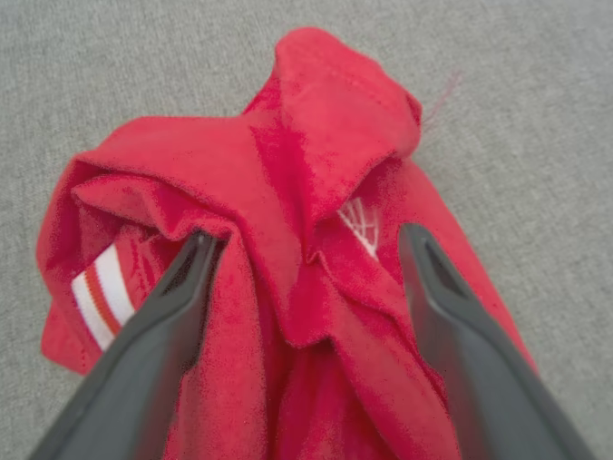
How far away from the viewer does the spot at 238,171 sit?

10.5 centimeters

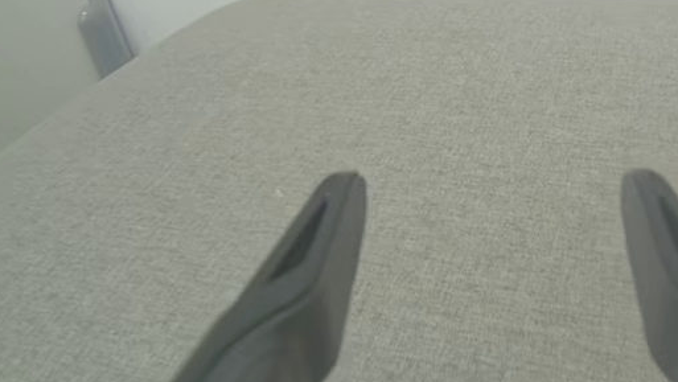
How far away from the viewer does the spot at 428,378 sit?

20.8 centimeters

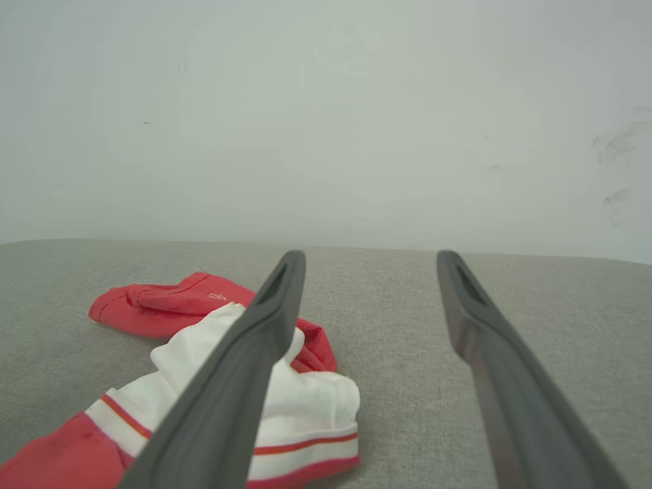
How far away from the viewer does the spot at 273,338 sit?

8.7 centimeters

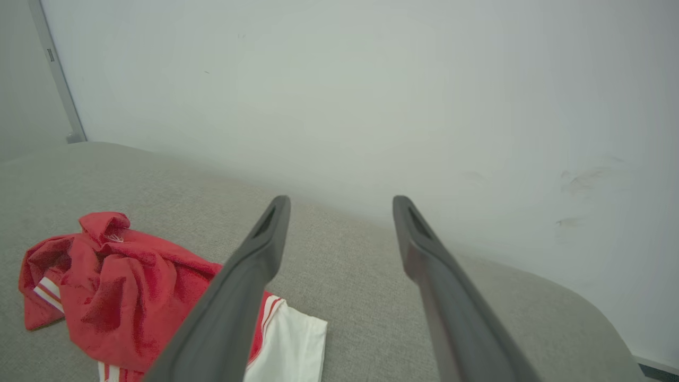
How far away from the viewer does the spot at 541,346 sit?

28.8 centimeters

